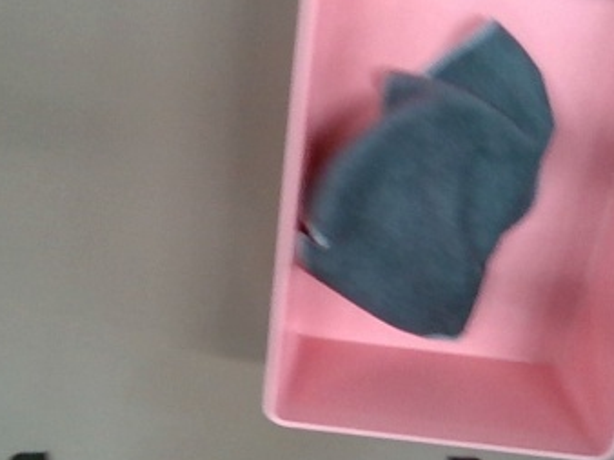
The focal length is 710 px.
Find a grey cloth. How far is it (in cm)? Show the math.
Position in the image: (413, 206)
Edges: (362, 307), (509, 33)
Apparent size = sqrt((509 - 362)^2 + (307 - 33)^2) = 311 px
Physical size: about 22.5 cm
Depth = focal length * physical size / apparent size = 710 * 22.5 / 311 = 51.4 cm
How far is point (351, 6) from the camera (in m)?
0.469
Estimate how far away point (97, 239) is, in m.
0.549
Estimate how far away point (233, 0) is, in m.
0.473
